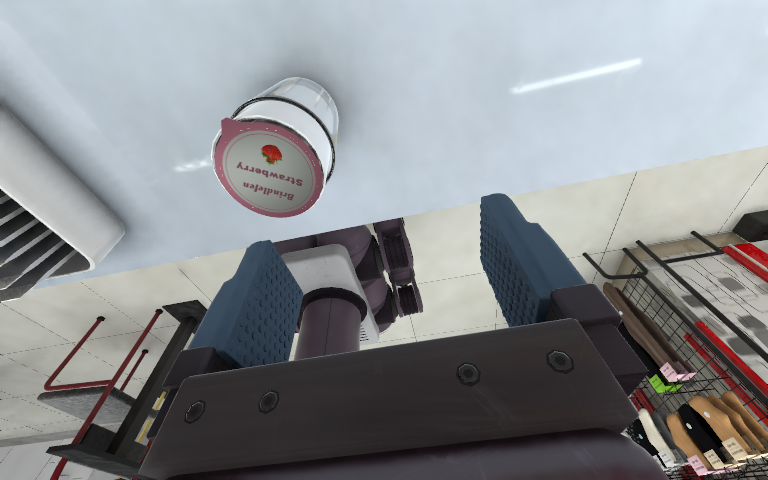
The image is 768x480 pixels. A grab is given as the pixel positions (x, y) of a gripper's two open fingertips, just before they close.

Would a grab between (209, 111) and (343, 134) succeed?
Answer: Yes

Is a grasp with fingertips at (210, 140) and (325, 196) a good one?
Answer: Yes

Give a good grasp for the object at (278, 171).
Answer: [[218, 113], [333, 184]]

